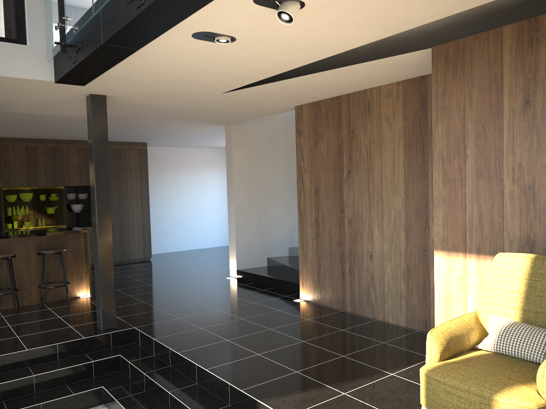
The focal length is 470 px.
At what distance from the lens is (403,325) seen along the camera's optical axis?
5.24 m

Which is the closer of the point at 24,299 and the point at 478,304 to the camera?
the point at 478,304

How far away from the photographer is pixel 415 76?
16.1ft

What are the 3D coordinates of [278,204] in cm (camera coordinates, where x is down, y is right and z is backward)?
(-11, 10, -862)

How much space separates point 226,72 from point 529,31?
100 inches

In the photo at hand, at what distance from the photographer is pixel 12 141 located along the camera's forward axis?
9.15 metres

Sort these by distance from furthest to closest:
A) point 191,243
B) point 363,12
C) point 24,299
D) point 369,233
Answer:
point 191,243
point 24,299
point 369,233
point 363,12

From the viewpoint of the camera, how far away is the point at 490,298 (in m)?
3.26

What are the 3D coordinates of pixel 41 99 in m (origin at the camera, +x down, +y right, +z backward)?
(-1.31, -2.71, -5.55)

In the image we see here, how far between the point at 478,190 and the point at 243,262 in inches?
210

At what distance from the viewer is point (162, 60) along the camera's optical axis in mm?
4038

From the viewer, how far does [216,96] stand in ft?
18.5

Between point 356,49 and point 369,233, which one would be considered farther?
point 369,233

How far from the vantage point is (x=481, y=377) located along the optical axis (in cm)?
258

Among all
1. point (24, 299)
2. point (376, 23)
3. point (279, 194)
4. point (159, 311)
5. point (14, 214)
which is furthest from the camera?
point (14, 214)

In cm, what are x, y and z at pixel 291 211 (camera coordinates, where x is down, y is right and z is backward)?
(1, 34, -867)

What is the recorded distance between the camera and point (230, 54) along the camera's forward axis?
3.89m

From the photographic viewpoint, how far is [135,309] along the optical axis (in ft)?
20.9

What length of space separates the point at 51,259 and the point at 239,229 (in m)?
3.02

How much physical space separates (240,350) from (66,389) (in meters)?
1.78

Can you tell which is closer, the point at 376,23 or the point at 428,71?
the point at 376,23

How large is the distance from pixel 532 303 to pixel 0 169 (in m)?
9.23

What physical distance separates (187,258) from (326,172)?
5.74 m
